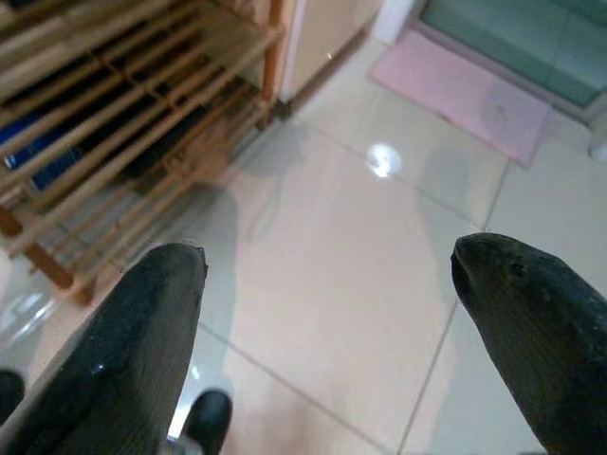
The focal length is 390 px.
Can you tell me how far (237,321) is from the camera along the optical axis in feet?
2.290

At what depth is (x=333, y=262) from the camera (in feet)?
2.507

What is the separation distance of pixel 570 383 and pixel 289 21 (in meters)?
0.817

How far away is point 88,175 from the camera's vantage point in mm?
560

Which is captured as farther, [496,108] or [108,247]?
[496,108]

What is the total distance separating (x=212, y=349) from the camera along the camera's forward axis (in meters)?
0.674

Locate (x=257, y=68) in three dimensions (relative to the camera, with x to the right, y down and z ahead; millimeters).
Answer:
(-93, -327, 822)

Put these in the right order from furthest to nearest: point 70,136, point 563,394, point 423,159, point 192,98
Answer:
point 423,159 > point 192,98 > point 70,136 > point 563,394

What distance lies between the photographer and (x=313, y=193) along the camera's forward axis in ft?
2.654

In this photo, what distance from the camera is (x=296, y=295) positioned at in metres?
0.730

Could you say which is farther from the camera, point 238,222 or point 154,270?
point 238,222

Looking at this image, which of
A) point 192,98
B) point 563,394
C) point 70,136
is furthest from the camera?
point 192,98

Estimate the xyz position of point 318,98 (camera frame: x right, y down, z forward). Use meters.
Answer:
(0.040, -0.284, 0.885)

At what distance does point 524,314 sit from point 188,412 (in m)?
0.668

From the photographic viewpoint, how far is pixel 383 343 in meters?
0.718

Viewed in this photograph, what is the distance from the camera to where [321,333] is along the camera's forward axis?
70.9 cm

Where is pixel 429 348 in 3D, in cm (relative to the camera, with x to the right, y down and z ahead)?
(24.4, 24.3, 72.7)

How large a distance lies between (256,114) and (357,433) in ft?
2.176

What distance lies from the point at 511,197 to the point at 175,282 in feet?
3.031

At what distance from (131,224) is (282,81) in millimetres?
461

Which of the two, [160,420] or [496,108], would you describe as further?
[496,108]

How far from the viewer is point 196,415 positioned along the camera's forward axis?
600mm

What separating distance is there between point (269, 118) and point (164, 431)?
0.830 m
